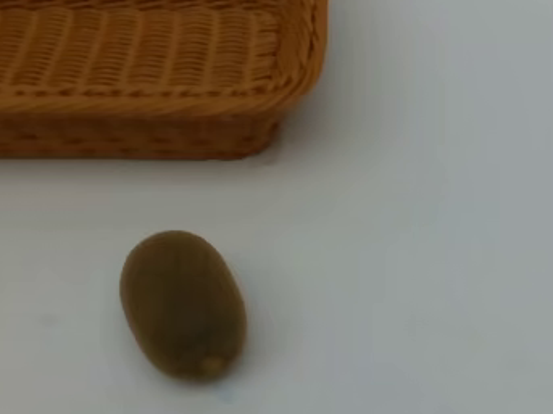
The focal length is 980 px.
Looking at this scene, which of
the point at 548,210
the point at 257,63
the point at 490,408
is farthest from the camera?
the point at 257,63

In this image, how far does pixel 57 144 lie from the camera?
0.54 m

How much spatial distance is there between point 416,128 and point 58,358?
0.779 ft

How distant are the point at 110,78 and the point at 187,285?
0.756ft

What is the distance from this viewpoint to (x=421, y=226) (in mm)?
507

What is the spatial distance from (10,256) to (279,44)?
217 millimetres

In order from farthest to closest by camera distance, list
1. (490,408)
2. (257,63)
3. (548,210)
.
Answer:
(257,63) > (548,210) > (490,408)

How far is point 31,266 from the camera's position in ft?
1.64

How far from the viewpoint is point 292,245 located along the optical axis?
0.50 m

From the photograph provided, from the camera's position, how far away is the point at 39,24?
66.0cm

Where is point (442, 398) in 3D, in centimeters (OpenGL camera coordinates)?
(7.4, -8.5, -43.4)

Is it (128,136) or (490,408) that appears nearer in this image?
(490,408)

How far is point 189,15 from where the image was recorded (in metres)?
0.65

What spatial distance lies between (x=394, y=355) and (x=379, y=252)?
2.50 inches

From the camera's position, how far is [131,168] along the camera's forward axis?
546 millimetres

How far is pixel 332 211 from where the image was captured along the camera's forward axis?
1.695 feet

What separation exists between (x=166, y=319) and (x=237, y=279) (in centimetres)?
7.4

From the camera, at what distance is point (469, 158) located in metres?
0.54

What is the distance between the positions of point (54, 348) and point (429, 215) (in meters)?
0.20

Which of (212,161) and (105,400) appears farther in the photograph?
(212,161)

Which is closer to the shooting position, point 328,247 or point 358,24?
point 328,247

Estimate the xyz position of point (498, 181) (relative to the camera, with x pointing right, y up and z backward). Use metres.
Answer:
(0.120, 0.014, -0.528)

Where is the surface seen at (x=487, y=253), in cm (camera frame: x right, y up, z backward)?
(10.6, -2.4, -49.2)
